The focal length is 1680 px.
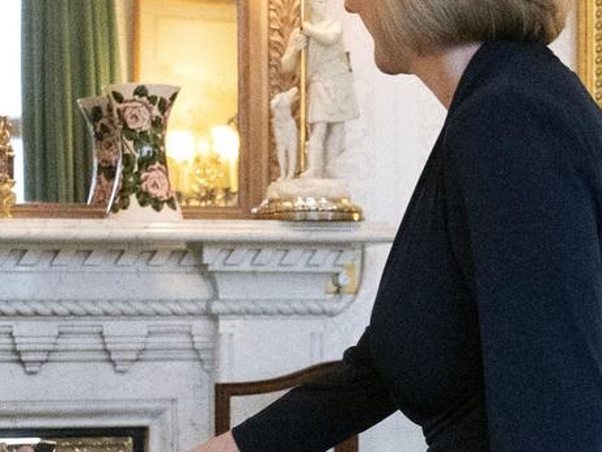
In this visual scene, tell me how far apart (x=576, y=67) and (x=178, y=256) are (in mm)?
1242

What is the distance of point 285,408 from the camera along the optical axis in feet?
6.22

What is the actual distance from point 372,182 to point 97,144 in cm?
72

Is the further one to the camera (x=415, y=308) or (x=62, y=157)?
(x=62, y=157)

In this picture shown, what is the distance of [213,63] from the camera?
4171 millimetres

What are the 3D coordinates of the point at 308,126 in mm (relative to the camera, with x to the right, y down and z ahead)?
(16, -236, 4028)

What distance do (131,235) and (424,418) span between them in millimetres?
2336

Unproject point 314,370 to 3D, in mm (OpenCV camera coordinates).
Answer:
(31, 324, 3774)

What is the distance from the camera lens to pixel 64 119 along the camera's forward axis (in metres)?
4.03

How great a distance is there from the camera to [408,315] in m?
1.54

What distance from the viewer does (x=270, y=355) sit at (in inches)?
161

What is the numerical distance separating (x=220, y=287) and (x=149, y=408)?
0.35 metres

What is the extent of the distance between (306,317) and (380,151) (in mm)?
483

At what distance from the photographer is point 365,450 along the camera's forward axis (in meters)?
4.25

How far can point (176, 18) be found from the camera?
163 inches

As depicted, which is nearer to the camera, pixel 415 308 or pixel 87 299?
pixel 415 308

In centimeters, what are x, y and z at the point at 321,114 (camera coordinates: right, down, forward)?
(5, -26, 401)

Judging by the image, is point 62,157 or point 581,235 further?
point 62,157

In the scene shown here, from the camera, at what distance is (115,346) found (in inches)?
158

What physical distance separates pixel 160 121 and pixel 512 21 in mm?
2420

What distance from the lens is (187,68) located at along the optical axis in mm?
4146
